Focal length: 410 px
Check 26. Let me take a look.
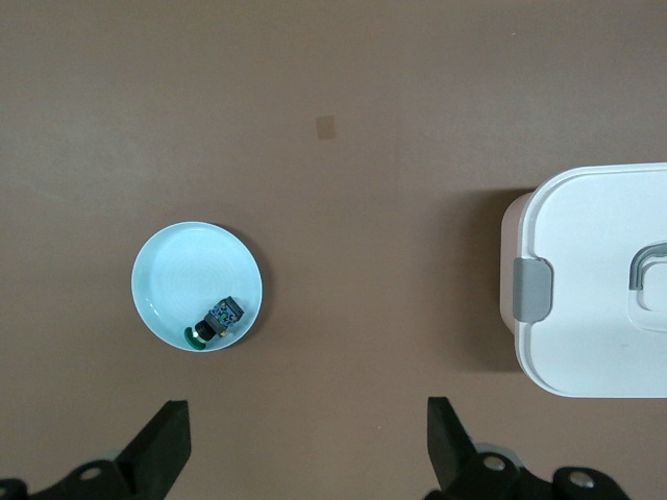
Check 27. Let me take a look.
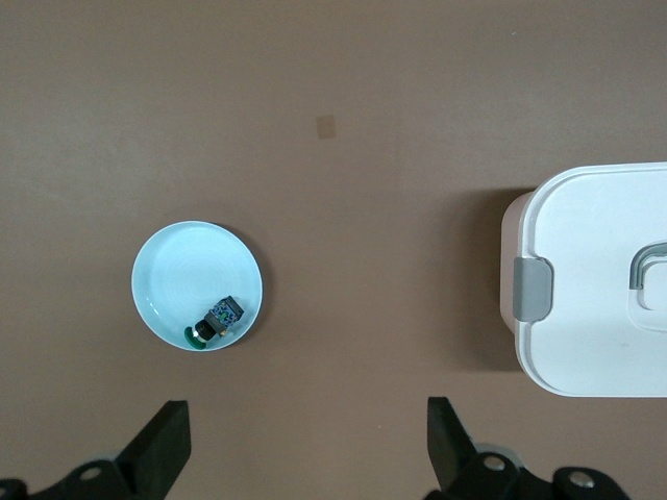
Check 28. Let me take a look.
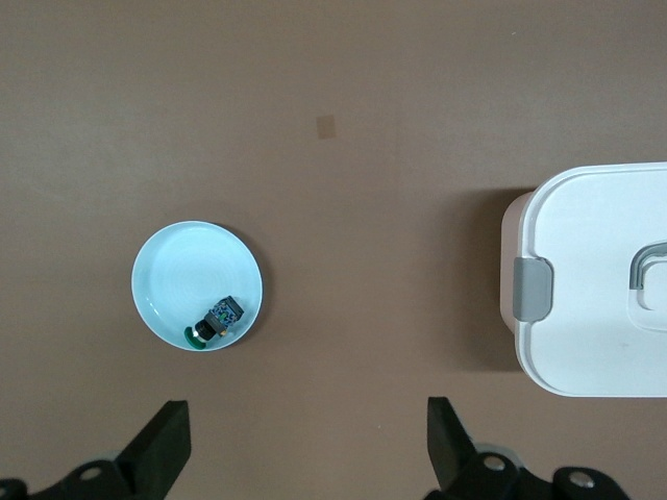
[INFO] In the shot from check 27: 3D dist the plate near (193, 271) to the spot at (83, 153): 22 cm
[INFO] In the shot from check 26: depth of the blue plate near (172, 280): 57 cm
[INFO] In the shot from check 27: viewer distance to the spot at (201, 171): 55 cm
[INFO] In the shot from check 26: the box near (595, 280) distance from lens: 39 cm
